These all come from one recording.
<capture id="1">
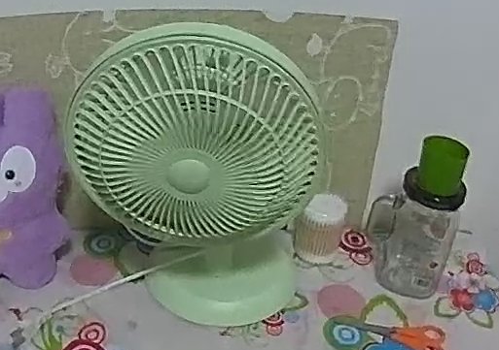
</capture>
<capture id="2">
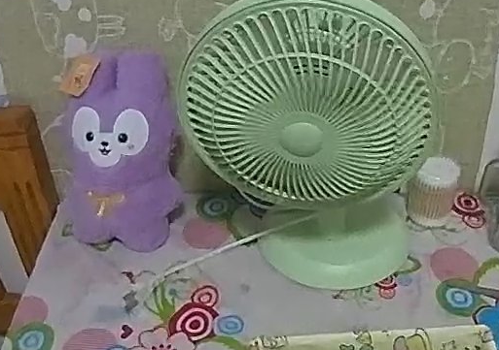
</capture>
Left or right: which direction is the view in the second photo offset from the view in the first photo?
left
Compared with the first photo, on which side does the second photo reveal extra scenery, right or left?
left
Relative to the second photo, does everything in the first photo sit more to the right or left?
left
